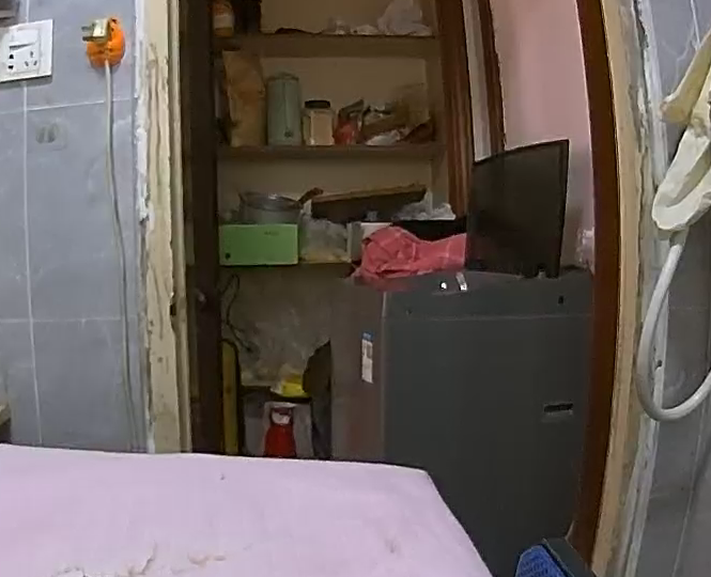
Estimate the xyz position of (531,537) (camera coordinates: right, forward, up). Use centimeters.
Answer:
(40.7, 134.6, -53.4)

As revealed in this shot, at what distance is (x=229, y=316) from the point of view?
2153mm

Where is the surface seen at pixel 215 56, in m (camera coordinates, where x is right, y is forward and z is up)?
(-0.437, 2.053, 0.778)

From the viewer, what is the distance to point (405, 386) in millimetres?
1268

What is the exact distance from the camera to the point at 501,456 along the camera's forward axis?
1.322 meters

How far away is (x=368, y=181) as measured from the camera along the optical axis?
2200 millimetres

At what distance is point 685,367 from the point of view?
0.924 meters

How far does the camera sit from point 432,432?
128.5cm

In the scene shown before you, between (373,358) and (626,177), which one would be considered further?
(373,358)

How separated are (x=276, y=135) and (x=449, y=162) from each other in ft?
1.894

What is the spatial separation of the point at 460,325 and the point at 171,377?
0.621 metres

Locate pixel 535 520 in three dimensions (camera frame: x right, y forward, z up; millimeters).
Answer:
(409, 1346, -494)

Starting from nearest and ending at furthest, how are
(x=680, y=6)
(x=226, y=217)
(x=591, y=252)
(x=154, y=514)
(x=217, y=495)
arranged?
1. (x=154, y=514)
2. (x=217, y=495)
3. (x=680, y=6)
4. (x=591, y=252)
5. (x=226, y=217)

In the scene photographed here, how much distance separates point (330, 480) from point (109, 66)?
620 millimetres

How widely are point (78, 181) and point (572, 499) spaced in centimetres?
118.3

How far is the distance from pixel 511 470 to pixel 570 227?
21.25 inches

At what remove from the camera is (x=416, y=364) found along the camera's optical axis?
1270 millimetres

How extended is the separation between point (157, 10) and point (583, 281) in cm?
98.9

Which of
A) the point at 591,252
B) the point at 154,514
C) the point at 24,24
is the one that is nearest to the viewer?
the point at 154,514

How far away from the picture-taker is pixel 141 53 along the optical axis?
2.734 feet

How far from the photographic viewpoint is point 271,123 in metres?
2.139

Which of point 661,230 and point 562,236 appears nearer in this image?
point 661,230
